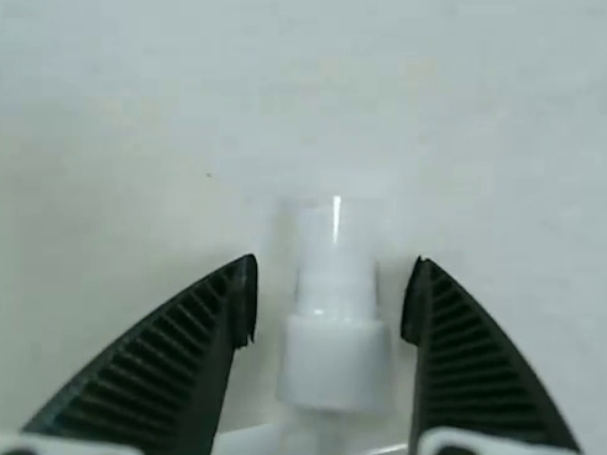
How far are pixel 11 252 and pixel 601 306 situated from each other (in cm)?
16.5

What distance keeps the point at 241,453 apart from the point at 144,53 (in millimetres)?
115

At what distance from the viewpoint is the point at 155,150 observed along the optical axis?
16.0 centimetres

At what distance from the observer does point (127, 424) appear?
0.286 feet

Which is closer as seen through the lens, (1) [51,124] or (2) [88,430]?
(2) [88,430]

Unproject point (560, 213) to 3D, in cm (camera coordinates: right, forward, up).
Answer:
(6.6, 14.6, 0.4)

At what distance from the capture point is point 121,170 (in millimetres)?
161

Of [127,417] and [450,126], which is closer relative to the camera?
[127,417]

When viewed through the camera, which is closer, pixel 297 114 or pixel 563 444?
pixel 563 444

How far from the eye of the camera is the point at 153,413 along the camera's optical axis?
3.54 inches

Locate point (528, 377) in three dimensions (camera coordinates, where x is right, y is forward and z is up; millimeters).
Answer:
(37, 94, -25)

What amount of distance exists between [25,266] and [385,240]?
10.6 centimetres

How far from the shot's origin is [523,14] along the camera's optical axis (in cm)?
14.8

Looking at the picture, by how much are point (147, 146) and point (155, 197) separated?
15mm

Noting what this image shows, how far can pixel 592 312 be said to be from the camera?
0.476 feet

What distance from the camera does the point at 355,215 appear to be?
0.151 metres

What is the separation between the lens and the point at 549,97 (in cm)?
14.7

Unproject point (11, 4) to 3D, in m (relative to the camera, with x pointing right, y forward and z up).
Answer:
(-0.088, 0.165, 0.067)

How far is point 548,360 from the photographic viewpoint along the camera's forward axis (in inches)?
5.76

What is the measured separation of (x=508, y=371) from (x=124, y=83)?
0.128 m

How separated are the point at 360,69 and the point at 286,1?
28mm
